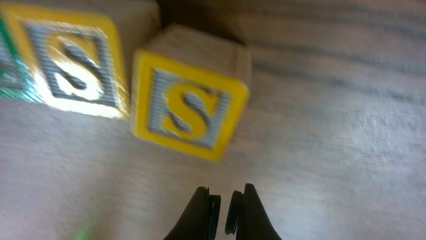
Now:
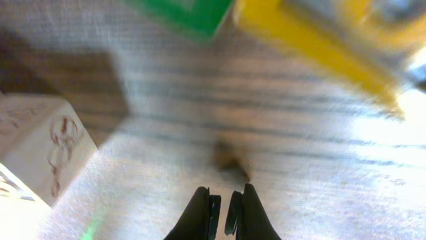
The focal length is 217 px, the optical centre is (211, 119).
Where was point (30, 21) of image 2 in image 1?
out of view
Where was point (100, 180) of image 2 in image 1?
hidden
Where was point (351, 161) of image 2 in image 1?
out of view
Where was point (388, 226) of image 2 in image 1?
out of view
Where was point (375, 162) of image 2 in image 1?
out of view
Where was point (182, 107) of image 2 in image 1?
[386, 45]
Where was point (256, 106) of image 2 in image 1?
out of view
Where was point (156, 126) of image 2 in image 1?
[335, 68]
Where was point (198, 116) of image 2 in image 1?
[396, 57]
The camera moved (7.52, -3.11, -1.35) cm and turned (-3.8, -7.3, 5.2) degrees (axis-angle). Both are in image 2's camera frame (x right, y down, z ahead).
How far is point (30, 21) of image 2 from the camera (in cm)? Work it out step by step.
In image 1: out of view, so can't triangulate
Depth ≈ 6.5 cm
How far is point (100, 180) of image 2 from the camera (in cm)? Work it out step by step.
In image 1: hidden, so can't triangulate
Depth ≈ 12.4 cm
